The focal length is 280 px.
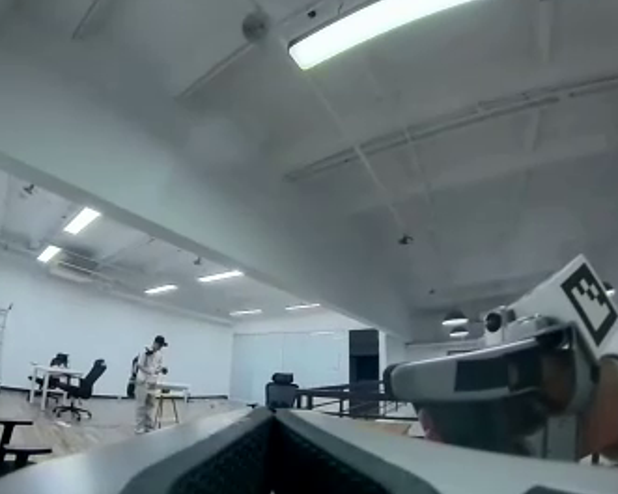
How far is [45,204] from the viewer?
3361 mm

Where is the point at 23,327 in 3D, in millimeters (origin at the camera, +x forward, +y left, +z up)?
(4195, 6229, -1673)

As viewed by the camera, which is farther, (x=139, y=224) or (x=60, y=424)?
(x=60, y=424)

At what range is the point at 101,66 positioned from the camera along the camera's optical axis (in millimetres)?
1532

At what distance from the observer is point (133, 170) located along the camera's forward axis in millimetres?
1687

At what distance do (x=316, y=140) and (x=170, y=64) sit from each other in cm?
160.9

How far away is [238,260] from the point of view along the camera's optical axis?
244.3cm

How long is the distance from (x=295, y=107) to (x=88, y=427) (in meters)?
5.290

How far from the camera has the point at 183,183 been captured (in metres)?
2.064

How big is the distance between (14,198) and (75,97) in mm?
3530

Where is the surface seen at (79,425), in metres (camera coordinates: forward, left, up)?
(3.010, 3.519, -2.785)

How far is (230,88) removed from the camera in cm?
227.8

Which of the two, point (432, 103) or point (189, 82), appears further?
point (432, 103)

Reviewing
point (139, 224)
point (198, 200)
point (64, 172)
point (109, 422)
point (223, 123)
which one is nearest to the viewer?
point (64, 172)

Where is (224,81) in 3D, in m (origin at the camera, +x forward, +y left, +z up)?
(2.199, 0.682, 1.448)

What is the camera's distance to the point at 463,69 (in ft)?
7.125

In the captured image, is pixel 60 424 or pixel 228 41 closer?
pixel 228 41

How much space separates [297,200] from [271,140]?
0.891 m

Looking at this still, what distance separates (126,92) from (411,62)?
2261mm

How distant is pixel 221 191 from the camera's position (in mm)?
2436

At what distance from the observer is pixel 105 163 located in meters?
1.503

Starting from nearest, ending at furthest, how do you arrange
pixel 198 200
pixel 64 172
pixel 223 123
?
pixel 64 172 < pixel 198 200 < pixel 223 123

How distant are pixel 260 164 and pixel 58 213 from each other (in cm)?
366.2
